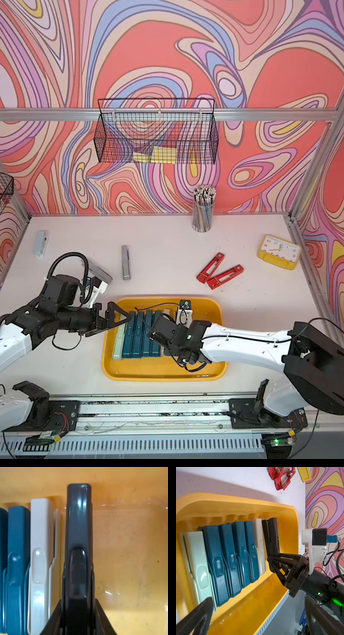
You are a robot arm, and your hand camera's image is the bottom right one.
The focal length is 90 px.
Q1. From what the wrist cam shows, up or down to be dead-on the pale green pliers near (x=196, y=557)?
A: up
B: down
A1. A

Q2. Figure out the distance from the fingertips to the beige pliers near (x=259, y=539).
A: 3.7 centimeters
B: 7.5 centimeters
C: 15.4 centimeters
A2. C

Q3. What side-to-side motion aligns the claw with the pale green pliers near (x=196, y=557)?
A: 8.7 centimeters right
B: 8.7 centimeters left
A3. B

